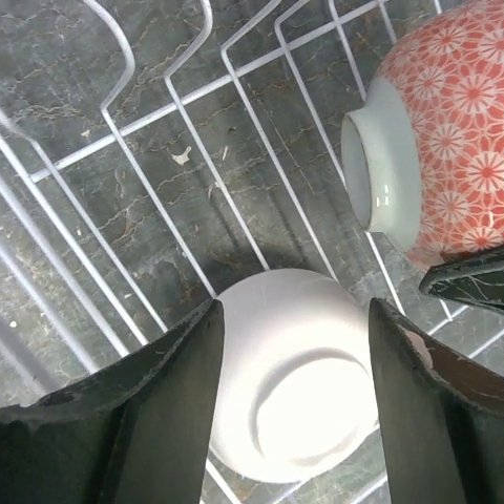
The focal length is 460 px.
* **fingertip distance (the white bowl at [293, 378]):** 57 mm
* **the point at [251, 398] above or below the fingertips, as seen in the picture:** Below
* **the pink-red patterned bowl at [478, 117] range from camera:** 137 mm
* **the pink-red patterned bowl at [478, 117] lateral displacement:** Right by 56 mm
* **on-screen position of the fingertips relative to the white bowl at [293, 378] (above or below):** Above
